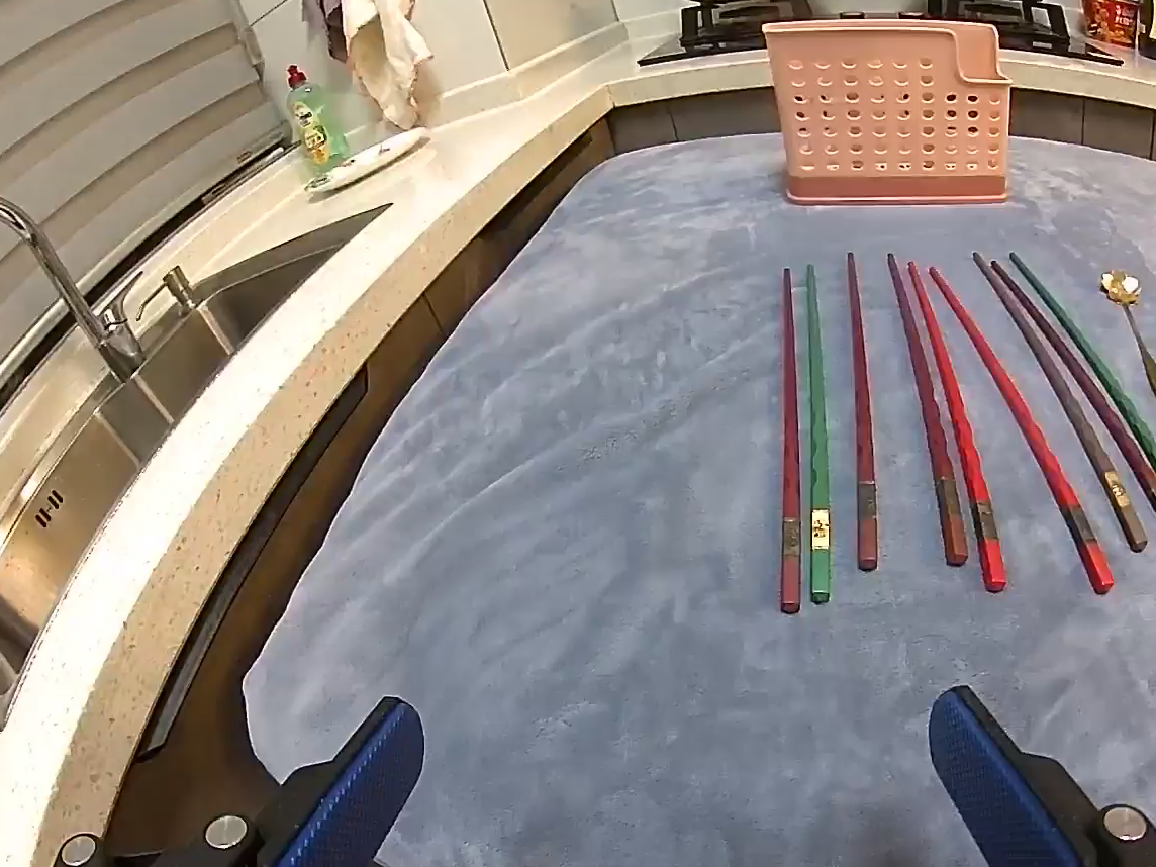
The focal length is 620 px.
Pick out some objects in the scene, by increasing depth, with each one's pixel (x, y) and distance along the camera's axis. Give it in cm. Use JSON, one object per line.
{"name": "brown chopstick", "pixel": [1135, 535], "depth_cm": 20.6}
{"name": "red chopstick", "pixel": [1089, 550], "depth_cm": 20.6}
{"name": "red chopstick", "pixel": [991, 553], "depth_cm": 21.8}
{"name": "red chopstick", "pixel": [791, 575], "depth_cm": 23.3}
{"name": "green chopstick", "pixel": [820, 560], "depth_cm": 23.3}
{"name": "red chopstick", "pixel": [867, 526], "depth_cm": 23.8}
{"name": "red chopstick", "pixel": [944, 478], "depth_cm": 24.5}
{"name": "pink plastic basket", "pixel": [871, 110], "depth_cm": 36.9}
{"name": "green dish soap bottle", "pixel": [318, 133], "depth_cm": 77.3}

